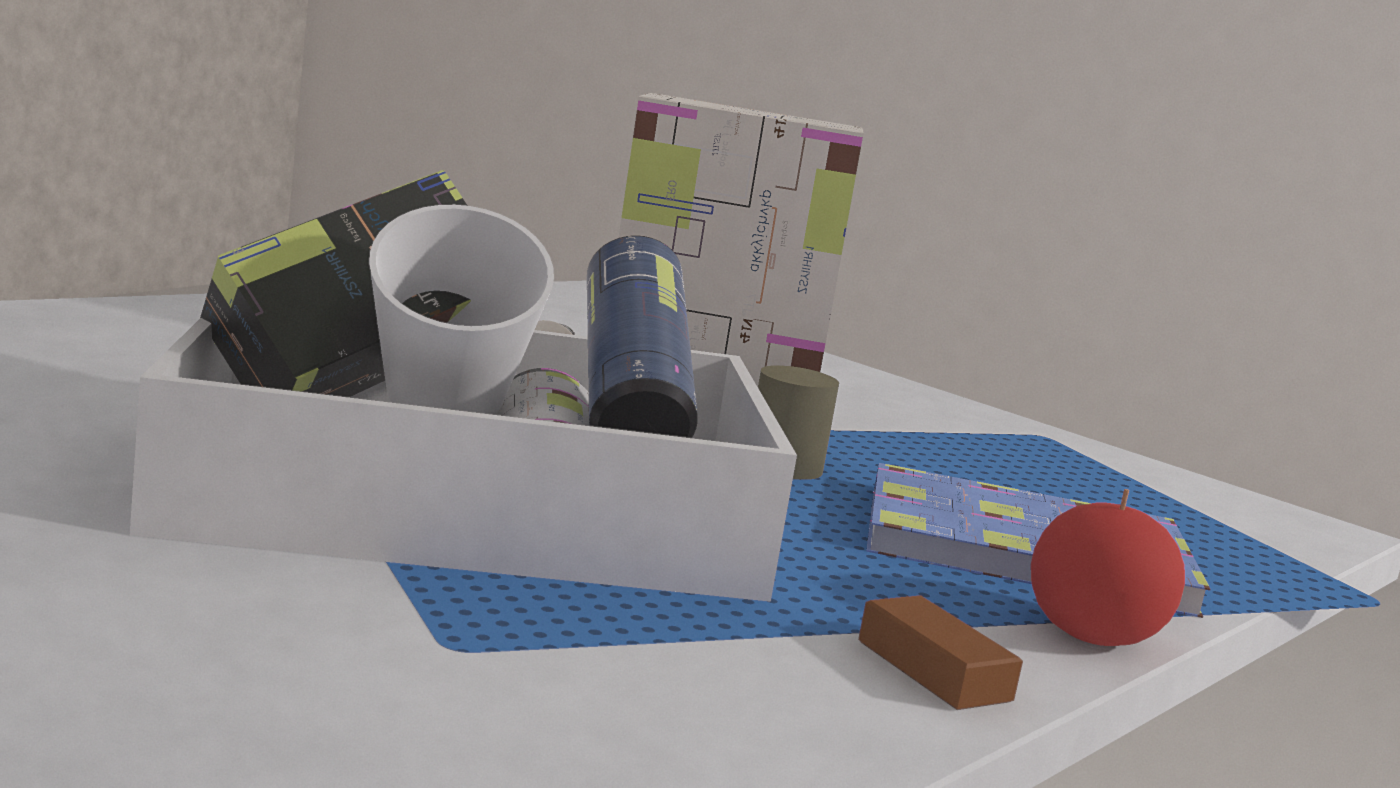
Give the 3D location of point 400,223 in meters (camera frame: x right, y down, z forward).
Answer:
(-0.147, -0.084, 0.726)

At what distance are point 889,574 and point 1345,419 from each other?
3278mm

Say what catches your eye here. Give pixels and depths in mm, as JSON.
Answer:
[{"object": "can", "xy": [639, 340], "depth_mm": 730}, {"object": "cylinder", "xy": [802, 412], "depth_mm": 913}]

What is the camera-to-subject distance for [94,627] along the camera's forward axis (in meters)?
0.582

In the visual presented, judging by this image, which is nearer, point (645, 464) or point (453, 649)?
point (453, 649)

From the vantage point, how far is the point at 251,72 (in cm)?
478.7

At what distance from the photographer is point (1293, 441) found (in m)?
3.754

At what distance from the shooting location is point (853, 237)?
13.779 feet

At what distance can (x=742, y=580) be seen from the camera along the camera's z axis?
28.13 inches

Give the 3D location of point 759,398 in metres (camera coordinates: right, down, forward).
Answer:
(0.032, 0.002, 0.798)

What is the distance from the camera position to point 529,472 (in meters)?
0.688

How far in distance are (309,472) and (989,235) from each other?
11.532ft

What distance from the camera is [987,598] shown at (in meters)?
0.770

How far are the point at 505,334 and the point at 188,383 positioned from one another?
14.4cm

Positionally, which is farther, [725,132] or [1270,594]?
[725,132]

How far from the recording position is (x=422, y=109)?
479.5 cm

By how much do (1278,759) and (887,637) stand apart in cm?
217.6

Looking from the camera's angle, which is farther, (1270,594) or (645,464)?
(1270,594)
